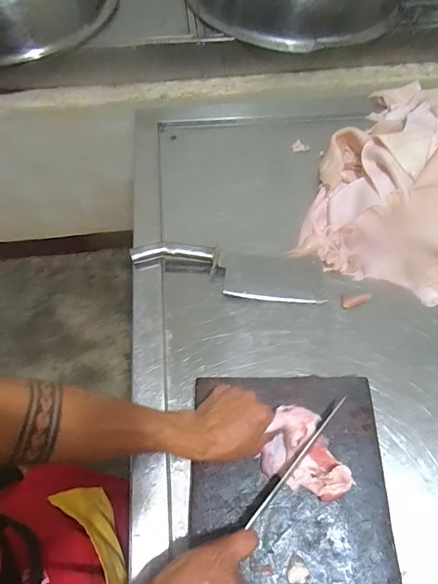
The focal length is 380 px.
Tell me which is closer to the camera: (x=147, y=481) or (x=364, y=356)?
(x=147, y=481)

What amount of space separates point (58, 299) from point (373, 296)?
1.385 metres

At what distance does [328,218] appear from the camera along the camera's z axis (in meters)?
0.701

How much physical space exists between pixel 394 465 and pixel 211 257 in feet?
1.396

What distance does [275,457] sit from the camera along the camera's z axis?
499 mm

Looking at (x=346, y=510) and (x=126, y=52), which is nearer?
(x=346, y=510)

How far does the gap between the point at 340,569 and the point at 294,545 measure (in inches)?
2.28

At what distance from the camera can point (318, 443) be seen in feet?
1.653

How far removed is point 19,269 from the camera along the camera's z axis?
1.643m

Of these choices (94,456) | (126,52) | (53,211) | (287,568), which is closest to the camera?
(94,456)

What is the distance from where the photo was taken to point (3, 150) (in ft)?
4.196

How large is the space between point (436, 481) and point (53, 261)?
1.580 meters

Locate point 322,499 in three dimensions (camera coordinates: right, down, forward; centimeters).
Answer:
(13.0, 26.1, 46.7)

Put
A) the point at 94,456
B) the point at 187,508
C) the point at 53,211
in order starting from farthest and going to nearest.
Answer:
the point at 53,211 > the point at 187,508 > the point at 94,456

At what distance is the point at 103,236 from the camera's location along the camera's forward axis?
63.76 inches

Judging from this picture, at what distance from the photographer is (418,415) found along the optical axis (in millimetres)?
549

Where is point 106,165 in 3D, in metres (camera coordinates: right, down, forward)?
(-0.392, -0.443, 1.355)

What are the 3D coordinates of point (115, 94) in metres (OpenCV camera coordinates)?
(-0.301, -0.580, 1.141)

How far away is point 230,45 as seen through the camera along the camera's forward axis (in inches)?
41.53

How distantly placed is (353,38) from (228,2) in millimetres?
438

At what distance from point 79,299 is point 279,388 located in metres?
1.305

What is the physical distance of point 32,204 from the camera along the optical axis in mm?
1495
